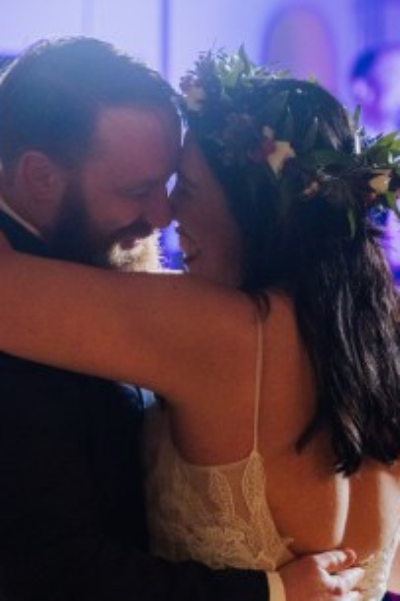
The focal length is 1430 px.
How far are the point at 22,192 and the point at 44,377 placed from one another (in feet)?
0.80

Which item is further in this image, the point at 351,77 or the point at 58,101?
the point at 351,77

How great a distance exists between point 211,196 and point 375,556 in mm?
485

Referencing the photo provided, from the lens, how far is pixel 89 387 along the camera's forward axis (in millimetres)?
1610

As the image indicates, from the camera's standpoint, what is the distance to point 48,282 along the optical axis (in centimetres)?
157

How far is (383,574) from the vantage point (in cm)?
178

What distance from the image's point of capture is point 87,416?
160 cm

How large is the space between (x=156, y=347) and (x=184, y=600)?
0.88 ft

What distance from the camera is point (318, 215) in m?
1.69

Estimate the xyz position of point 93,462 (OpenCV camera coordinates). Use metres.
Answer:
(-0.12, 0.18, 1.60)

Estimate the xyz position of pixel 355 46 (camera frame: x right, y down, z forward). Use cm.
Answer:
(64, -104, 584)

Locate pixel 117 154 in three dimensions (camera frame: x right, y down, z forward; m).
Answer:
(-0.09, -0.17, 1.64)

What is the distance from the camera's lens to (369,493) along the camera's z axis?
1.71m

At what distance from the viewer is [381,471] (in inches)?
67.1

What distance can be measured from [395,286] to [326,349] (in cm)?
21

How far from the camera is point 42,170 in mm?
1652

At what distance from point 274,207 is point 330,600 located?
18.1 inches

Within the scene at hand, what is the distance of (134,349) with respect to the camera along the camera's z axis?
1534mm

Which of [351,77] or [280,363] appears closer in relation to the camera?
[280,363]

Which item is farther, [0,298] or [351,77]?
[351,77]

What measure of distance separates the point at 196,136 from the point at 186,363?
0.34 meters
